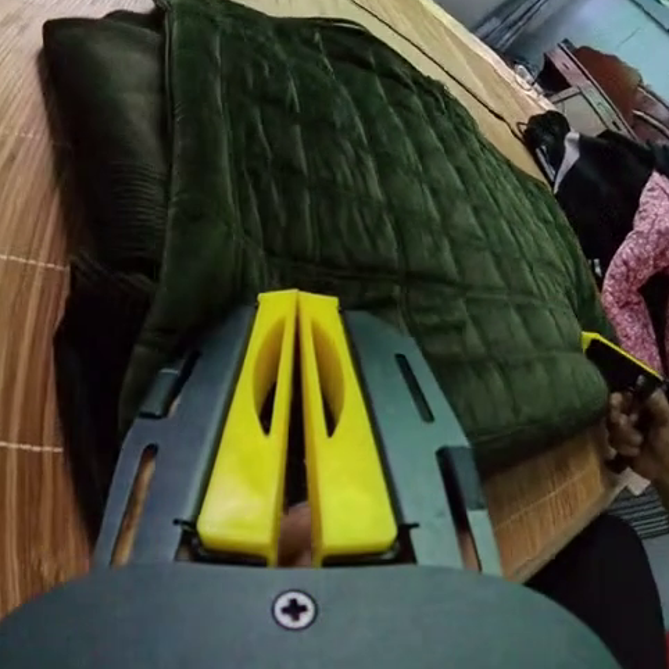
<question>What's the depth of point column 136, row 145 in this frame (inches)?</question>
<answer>4.6 inches.</answer>
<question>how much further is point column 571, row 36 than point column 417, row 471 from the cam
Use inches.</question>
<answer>59.0 inches.</answer>
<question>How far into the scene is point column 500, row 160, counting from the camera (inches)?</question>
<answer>16.5 inches.</answer>
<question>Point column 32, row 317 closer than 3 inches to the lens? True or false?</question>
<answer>False.</answer>
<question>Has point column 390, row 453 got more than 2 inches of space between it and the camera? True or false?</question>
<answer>True.</answer>
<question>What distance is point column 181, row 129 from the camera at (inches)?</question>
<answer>4.8 inches.</answer>
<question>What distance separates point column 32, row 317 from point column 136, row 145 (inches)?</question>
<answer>2.7 inches.</answer>
